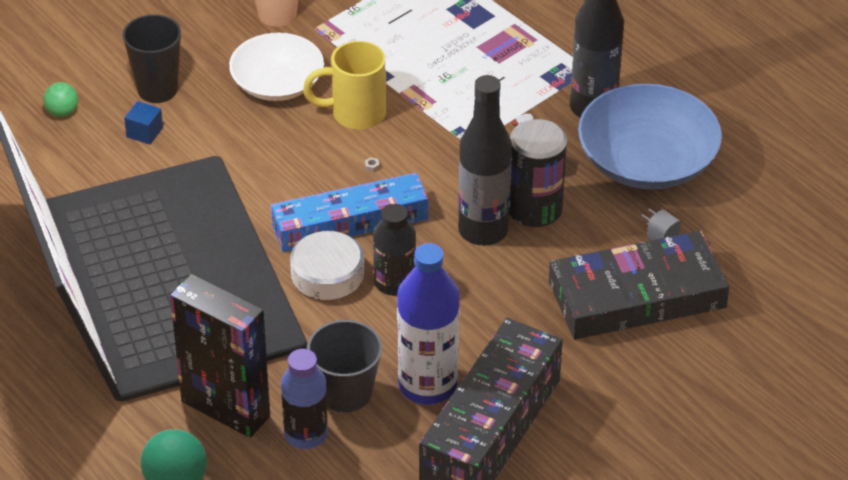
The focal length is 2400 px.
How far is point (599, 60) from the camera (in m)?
2.918
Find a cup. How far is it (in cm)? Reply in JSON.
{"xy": [347, 362], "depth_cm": 268.6}
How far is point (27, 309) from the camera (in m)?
2.766
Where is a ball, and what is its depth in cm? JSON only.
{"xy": [173, 457], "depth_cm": 253.0}
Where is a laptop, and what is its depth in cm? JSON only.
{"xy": [145, 257], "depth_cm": 280.7}
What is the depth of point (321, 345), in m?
2.656
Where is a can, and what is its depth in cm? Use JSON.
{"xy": [327, 265], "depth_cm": 276.8}
